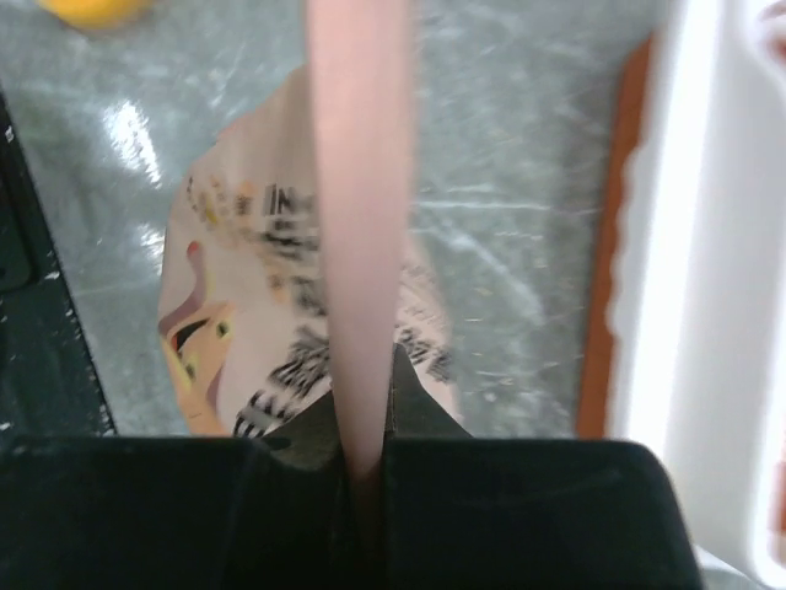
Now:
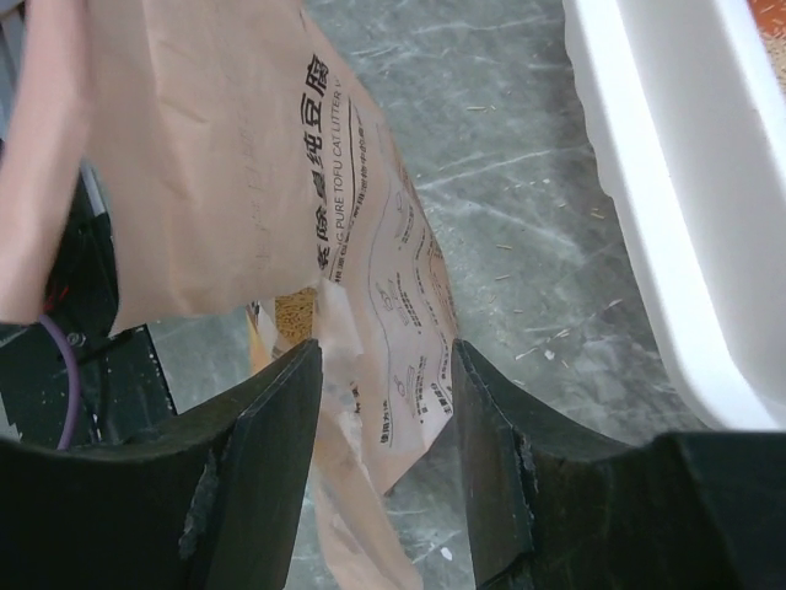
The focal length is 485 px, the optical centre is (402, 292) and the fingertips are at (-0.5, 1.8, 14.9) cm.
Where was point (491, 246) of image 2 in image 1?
[471, 287]
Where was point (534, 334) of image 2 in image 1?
[484, 377]
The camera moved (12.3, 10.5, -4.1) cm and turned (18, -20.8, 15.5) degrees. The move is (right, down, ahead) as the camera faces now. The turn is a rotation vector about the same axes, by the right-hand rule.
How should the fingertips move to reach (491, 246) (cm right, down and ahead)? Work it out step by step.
Match in image 1: (471, 287)
Lens distortion: small
Corrected for the turn = (471, 287) rotated by (-18, 20.8, -15.5) degrees = (695, 404)
Parallax in x = 695 - 491 = 204 px
Pixels from centre = 695 - 402 = 293 px
Depth = (focal length * move right - pixels from centre * move ahead) / parallax = (485 * 12.3 - 293 * (-4.1)) / 204 = (5965.5 - (-1201.3)) / 204 = 7166.8 / 204 = 35.1 cm
Right of the camera = (x - centre x) * depth / focal length = (491 - 402) * 35.1 / 485 = 6.4 cm
Down from the camera = (y - centre y) * depth / focal length = (246 - 292) * 35.1 / 485 = -3.3 cm
From the fingertips = (right, down, depth) - fingertips = (6.4, -3.3, 35.1) - (-0.5, 1.8, 14.9) = (6.9, -5.1, 20.2) cm
Would closing now pinch that exact spot? no
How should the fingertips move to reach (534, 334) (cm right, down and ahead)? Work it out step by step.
Match in image 1: (484, 377)
Lens distortion: small
Corrected for the turn = (484, 377) rotated by (-18, 20.8, -15.5) degrees = (761, 516)
Parallax in x = 761 - 534 = 227 px
Pixels from centre = 761 - 402 = 359 px
Depth = (focal length * move right - pixels from centre * move ahead) / parallax = (485 * 12.3 - 359 * (-4.1)) / 227 = (5965.5 - (-1471.9)) / 227 = 7437.4 / 227 = 32.8 cm
Right of the camera = (x - centre x) * depth / focal length = (534 - 402) * 32.8 / 485 = 8.9 cm
Down from the camera = (y - centre y) * depth / focal length = (334 - 292) * 32.8 / 485 = 2.8 cm
From the fingertips = (right, down, depth) - fingertips = (8.9, 2.8, 32.8) - (-0.5, 1.8, 14.9) = (9.4, 1.0, 17.9) cm
Would closing now pinch that exact spot? no
